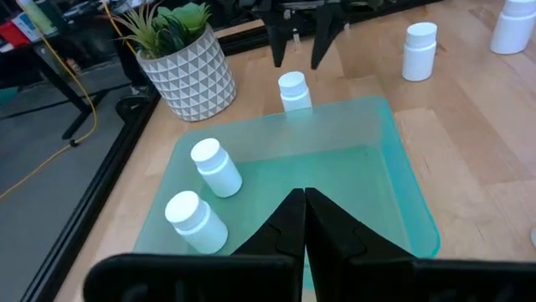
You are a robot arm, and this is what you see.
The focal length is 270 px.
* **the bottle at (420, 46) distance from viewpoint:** 36 cm.
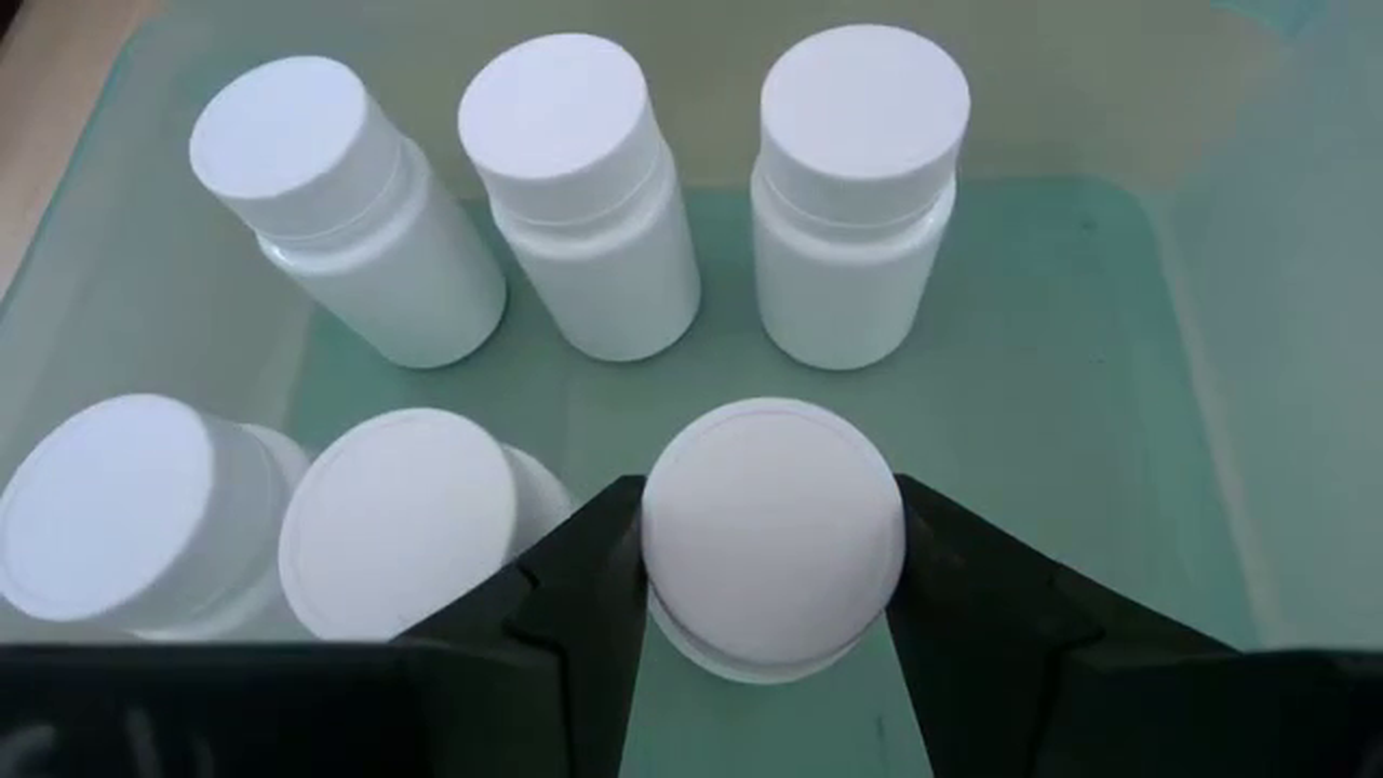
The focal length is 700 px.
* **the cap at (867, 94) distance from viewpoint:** 12 cm.
